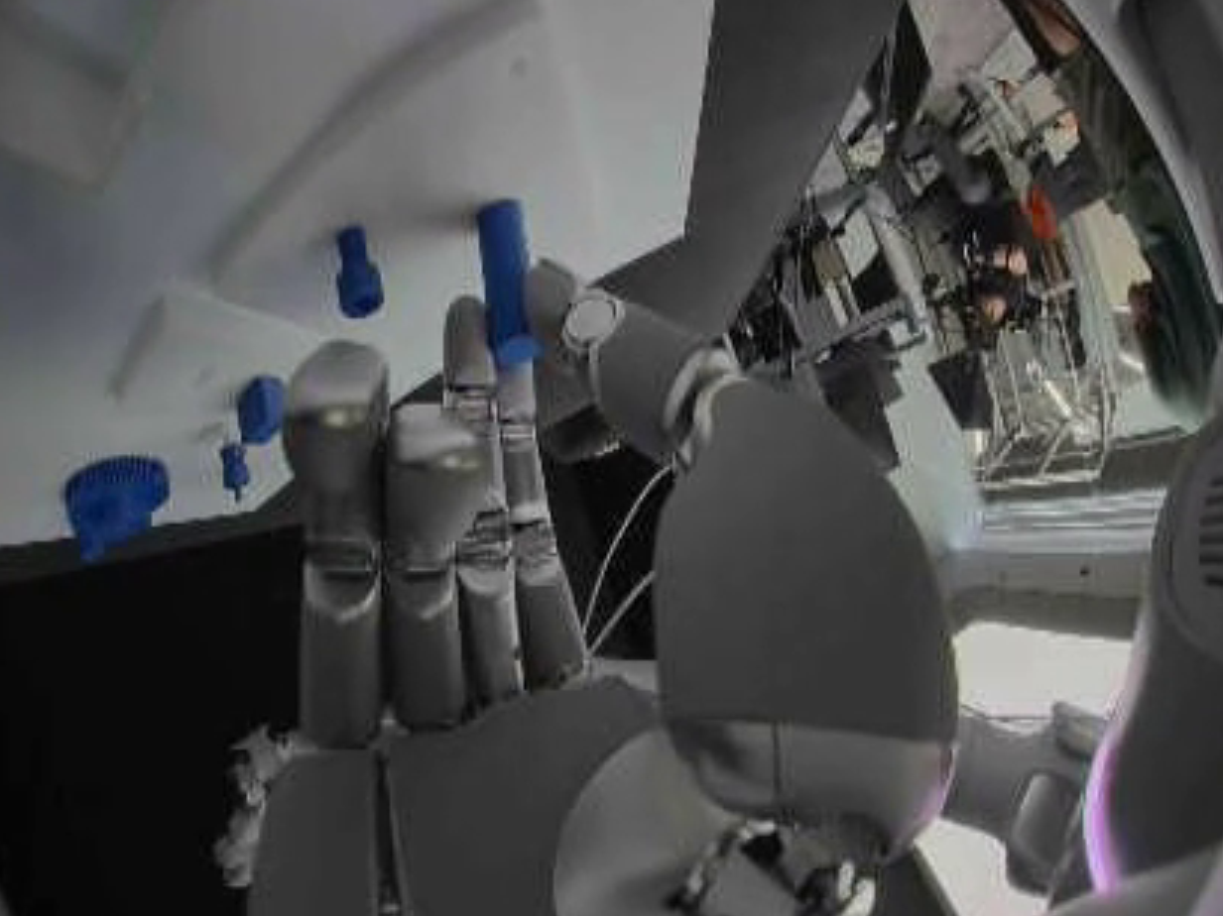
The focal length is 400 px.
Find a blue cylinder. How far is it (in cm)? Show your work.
Position in the image: (358, 281)
Opposite edges: (360, 227), (360, 316)
Size in pixels = 316 - 227 = 89 px
True size ≈ 2.3 cm
Depth = focal length · true size / size in pixels = 400 · 2.3 / 89 = 10.3 cm
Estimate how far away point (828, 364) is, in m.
1.183
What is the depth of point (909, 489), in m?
2.748
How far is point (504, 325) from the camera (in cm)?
12.2
